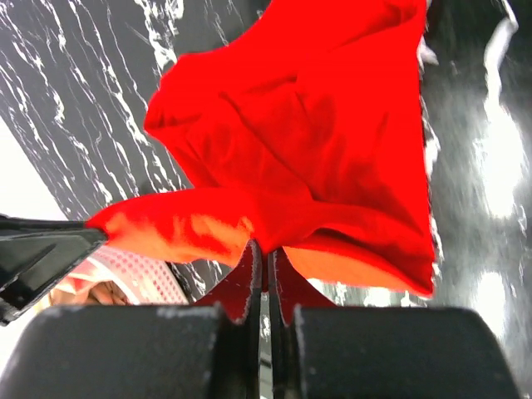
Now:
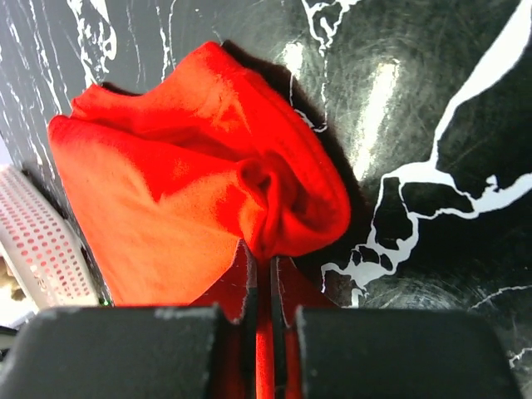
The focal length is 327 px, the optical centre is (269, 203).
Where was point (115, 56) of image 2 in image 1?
[183, 13]
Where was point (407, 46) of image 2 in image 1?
out of view
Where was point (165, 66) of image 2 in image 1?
out of view
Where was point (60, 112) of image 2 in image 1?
[130, 115]
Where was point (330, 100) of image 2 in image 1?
out of view
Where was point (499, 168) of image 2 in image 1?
out of view
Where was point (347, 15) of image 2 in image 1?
out of view
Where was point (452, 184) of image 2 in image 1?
out of view
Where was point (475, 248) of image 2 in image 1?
out of view
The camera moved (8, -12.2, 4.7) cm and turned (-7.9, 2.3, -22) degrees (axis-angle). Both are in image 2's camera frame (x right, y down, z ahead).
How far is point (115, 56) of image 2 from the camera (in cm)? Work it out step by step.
Match in image 1: (183, 13)
Lens distortion: small
With the camera's turn undone = (183, 13) rotated by (7.9, -2.3, 22) degrees = (255, -78)
Disparity in x = 255 − 115 = 140 px
Pixels from centre = 255 − 269 = -14 px
Depth = (focal length × move right − pixels from centre × move ahead) ÷ disparity = (327 × 8 − (-14) × 4.7) ÷ 140 = (2616 − (-65.8)) ÷ 140 = 2681.8 ÷ 140 = 19.2 cm
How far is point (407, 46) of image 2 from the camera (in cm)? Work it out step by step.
Match in image 1: out of view, so can't triangulate
Depth by eye ≈ 8.2 cm
